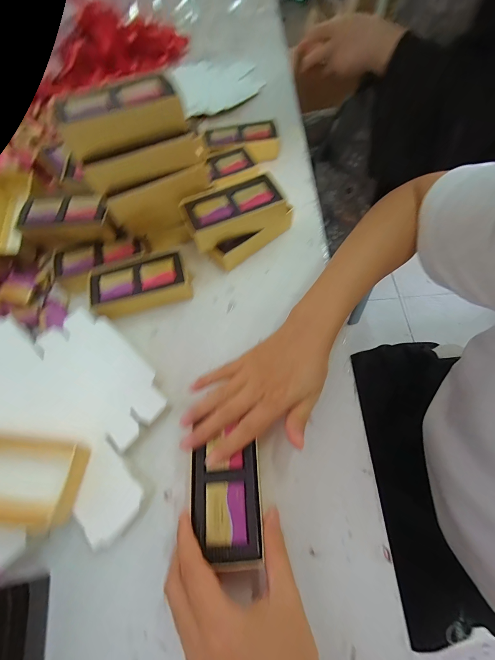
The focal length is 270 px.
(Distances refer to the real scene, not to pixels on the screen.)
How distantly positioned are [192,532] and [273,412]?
0.10 metres

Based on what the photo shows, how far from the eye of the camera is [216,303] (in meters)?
0.33

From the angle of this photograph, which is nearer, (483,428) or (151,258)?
(483,428)

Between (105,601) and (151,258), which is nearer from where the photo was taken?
(105,601)

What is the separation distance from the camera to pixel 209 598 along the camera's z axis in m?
0.17

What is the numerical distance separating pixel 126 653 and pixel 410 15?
0.96m

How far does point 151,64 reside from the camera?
59.3 cm

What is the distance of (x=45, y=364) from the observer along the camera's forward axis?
28.4cm

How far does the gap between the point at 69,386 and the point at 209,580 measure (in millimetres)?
213

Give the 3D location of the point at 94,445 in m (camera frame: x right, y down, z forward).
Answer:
(-0.139, 0.104, 0.246)

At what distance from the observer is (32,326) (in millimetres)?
327

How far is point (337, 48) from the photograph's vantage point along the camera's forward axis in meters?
0.48

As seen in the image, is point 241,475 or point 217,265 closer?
point 241,475

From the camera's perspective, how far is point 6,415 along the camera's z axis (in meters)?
0.26

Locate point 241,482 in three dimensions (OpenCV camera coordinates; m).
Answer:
(-0.005, 0.123, 0.220)

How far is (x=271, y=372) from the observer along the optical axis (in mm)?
241

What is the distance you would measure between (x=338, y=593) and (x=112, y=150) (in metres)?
0.43

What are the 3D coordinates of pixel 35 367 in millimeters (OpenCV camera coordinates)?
(-220, 39, 282)

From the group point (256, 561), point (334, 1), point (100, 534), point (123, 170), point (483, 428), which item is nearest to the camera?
point (256, 561)

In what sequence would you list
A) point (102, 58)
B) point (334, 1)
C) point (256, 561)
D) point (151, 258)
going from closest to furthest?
point (256, 561)
point (151, 258)
point (102, 58)
point (334, 1)

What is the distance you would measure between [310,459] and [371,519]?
6.4cm

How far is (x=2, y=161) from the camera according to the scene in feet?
1.31

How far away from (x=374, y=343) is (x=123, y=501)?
1000mm
